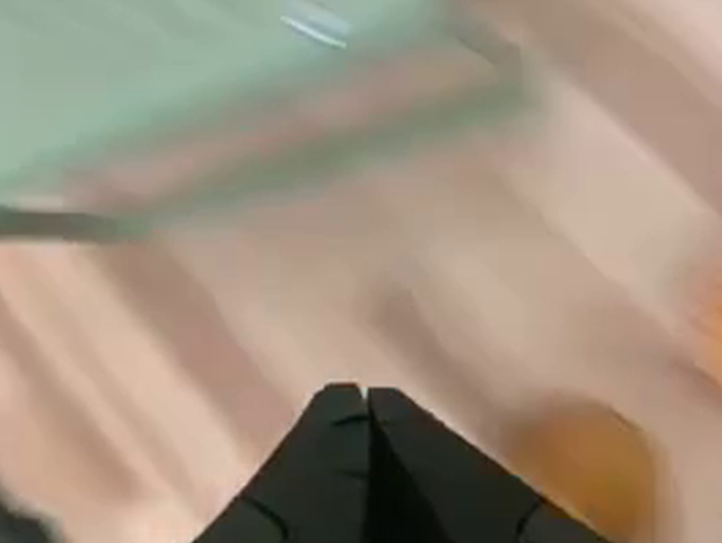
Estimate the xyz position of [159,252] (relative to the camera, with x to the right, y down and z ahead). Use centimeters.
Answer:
(-10.1, -1.0, 43.4)

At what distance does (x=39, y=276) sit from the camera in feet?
1.52

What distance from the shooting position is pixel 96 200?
44.6 cm

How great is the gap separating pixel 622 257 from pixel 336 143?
13.1 cm

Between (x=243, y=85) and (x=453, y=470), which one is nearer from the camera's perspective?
(x=453, y=470)

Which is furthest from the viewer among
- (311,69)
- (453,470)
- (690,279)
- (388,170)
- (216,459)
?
(216,459)

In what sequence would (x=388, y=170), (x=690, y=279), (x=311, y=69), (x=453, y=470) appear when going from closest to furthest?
1. (x=453, y=470)
2. (x=311, y=69)
3. (x=690, y=279)
4. (x=388, y=170)

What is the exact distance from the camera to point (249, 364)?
418 mm

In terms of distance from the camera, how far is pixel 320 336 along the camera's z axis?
404mm

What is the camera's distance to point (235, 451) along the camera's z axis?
42.4 centimetres

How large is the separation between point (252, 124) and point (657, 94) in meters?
0.17

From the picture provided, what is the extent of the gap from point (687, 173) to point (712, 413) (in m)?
0.09

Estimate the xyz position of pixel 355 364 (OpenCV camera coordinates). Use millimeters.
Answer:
(-3, 42, 399)

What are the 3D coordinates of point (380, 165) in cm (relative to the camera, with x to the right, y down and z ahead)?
(0.7, -4.6, 38.8)

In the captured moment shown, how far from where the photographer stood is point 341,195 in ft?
1.30

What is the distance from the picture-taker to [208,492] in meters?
0.43

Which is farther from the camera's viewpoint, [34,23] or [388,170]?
[388,170]

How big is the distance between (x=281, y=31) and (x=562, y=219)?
6.67 inches

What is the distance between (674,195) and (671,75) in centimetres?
4.5

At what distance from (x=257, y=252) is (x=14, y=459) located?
7.70 inches

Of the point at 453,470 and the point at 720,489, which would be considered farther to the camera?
the point at 720,489

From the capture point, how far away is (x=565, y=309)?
363 mm

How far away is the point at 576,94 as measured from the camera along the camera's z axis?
0.36 m
